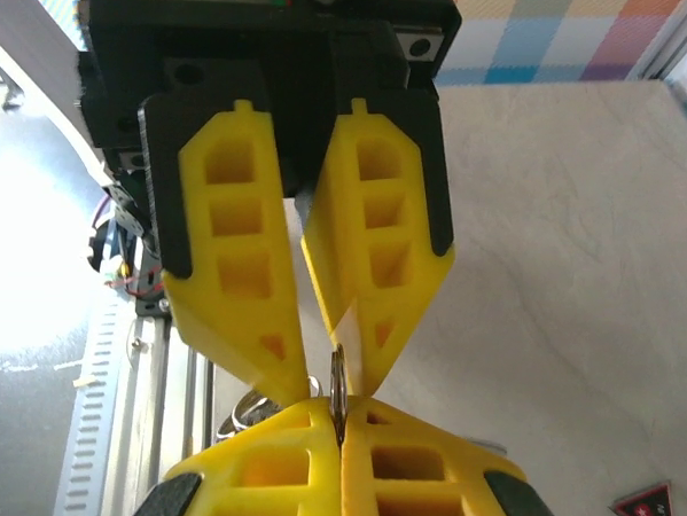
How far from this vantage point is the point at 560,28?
2.318 ft

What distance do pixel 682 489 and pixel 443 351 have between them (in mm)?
255

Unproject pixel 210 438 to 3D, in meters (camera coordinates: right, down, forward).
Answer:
(-0.130, 0.177, 0.437)

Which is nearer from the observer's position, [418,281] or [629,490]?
[418,281]

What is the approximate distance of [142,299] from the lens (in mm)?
492

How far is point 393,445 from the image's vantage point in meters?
0.07

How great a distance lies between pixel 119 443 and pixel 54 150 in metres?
0.41

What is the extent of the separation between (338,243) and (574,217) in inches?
22.72

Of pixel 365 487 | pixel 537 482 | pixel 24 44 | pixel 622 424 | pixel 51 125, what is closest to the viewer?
pixel 365 487

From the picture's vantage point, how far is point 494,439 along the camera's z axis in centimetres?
45.2

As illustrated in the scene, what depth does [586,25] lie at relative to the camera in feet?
2.32

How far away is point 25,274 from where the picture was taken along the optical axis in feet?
1.67

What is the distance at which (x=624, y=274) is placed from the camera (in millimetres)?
556

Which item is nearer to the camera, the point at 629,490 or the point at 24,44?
the point at 24,44

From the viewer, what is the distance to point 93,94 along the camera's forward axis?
108mm

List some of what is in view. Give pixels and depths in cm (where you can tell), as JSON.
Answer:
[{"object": "red-and-black triangular tag", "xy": [646, 509], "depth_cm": 42.3}, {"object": "keyring", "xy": [338, 393]}]

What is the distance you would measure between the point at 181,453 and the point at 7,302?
0.27m

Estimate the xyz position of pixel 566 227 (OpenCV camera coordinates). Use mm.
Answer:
(287, -39, 586)
